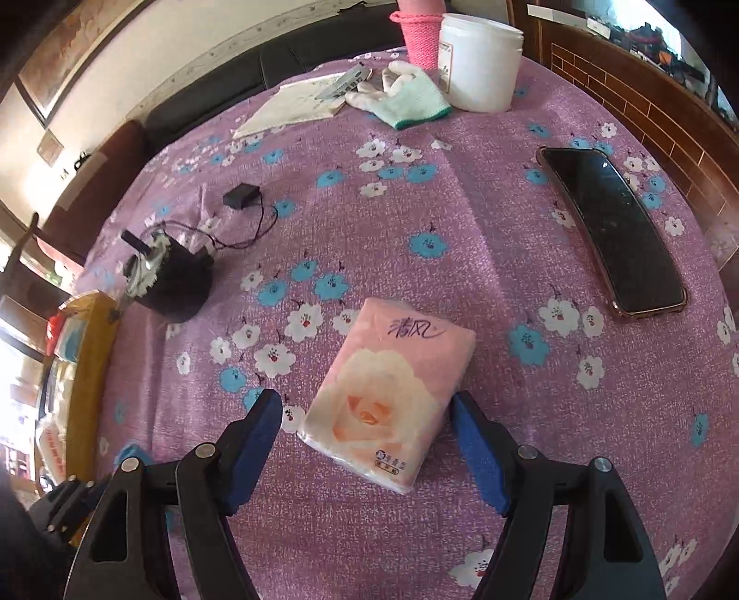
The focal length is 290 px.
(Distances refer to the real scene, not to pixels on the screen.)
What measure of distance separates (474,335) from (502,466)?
63 mm

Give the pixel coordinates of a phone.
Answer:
(612, 235)

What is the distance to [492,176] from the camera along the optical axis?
0.598 ft

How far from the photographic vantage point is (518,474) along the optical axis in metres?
0.063

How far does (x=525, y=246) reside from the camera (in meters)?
0.151

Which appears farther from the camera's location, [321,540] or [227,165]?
[227,165]

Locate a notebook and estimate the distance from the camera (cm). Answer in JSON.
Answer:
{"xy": [290, 108], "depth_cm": 33.5}

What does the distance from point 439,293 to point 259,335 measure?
114 mm

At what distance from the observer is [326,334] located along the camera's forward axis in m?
0.162

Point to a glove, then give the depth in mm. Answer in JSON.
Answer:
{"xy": [402, 99], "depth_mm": 222}

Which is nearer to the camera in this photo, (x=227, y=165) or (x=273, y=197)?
(x=273, y=197)

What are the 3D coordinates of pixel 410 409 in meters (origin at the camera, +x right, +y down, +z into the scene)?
(0.018, 0.036, 0.108)

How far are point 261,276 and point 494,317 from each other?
0.157 metres

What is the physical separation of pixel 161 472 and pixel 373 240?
0.171 meters

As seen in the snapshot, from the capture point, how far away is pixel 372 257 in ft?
0.579

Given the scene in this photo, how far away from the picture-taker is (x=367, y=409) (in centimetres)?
11.1

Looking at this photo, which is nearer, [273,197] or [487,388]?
[487,388]

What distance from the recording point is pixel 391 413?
10.8cm

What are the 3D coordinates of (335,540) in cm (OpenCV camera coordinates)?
(-1.5, 11.2, 11.1)

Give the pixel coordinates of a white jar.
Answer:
(481, 69)

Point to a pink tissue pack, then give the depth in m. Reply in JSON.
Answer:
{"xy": [388, 392], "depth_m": 0.112}

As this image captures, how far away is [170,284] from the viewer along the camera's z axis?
0.173 m
